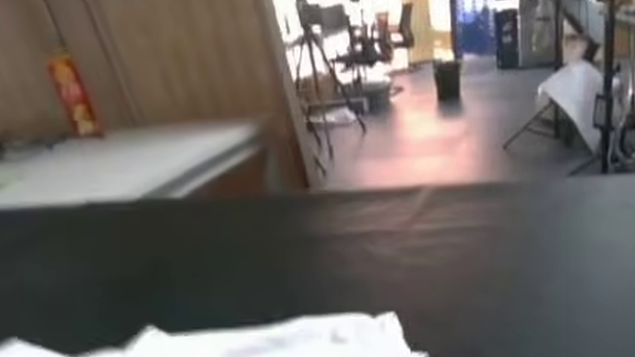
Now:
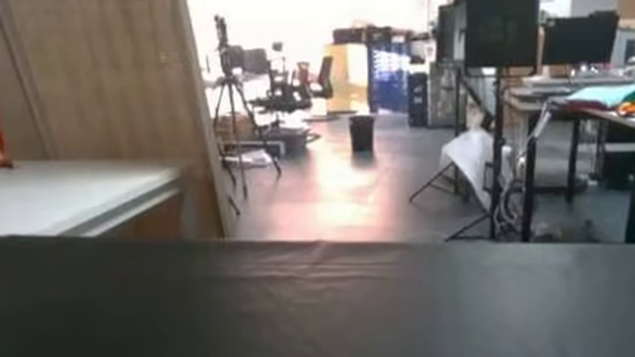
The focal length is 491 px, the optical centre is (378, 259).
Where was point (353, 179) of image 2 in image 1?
[440, 130]
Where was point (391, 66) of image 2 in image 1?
[476, 5]
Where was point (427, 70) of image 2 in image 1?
[516, 5]
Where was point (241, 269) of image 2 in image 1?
[332, 225]
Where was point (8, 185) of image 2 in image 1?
[98, 154]
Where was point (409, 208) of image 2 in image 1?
[504, 157]
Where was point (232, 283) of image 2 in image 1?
[323, 241]
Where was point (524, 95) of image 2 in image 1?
out of view
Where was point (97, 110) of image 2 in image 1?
[177, 71]
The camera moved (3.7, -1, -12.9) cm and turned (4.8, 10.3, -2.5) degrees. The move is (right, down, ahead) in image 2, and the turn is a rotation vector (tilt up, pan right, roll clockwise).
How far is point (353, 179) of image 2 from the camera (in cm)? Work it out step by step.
Same point in image 1: (440, 130)
Lens distortion: small
With the camera's turn undone = (440, 130) rotated by (-4.8, -10.3, 2.5) degrees = (356, 175)
Shift in y = 175 - 179 = -4 px, too small to triangulate
Estimated depth ≈ 416.1 cm
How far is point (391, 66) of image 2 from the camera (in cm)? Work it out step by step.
Same point in image 1: (476, 5)
Lens distortion: small
With the camera's turn undone = (476, 5) rotated by (-4.8, -10.3, 2.5) degrees = (394, 62)
Shift in y = 62 - 66 = -4 px, too small to triangulate
Estimated depth ≈ 613.3 cm
